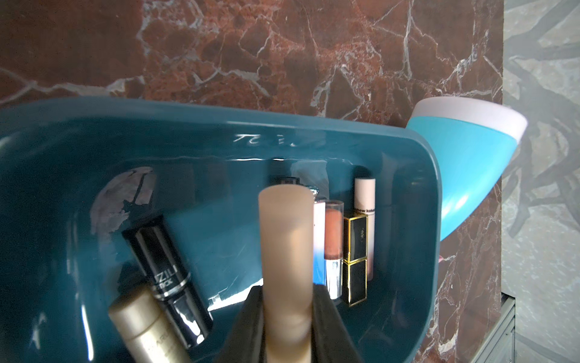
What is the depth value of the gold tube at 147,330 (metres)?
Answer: 0.111 m
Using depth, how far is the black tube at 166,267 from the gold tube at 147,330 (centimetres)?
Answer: 3.4 cm
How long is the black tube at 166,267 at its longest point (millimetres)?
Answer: 78 mm
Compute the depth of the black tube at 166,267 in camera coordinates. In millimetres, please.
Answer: 112 mm
